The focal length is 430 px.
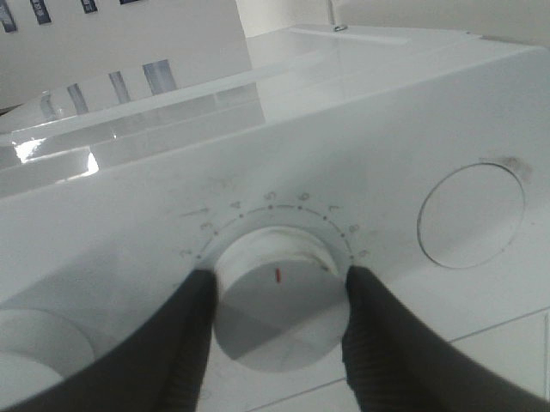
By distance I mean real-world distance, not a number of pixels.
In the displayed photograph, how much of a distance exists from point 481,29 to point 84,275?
0.556 feet

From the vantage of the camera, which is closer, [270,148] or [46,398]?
[46,398]

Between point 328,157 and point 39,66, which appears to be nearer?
point 328,157

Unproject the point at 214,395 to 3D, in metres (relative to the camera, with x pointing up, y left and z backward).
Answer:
(-0.066, 0.019, -0.138)

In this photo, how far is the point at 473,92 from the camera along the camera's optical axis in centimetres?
11.9

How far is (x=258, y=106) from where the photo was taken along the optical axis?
0.13 m

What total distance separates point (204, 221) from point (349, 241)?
0.04 meters

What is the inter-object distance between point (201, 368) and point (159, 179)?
0.155 ft

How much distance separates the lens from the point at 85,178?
0.11 metres

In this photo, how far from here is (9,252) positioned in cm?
10.9

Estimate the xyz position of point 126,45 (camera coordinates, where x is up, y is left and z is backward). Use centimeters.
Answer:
(83.0, 84.9, -247.7)

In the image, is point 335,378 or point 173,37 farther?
point 173,37

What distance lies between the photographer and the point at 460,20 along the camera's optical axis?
7.31 inches

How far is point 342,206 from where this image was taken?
0.12 metres

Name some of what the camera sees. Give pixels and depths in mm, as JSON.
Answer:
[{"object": "round flat button", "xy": [472, 215], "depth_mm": 132}]

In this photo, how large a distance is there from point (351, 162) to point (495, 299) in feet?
0.24

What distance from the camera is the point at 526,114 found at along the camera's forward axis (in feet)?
0.41

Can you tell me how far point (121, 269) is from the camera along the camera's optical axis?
0.382ft
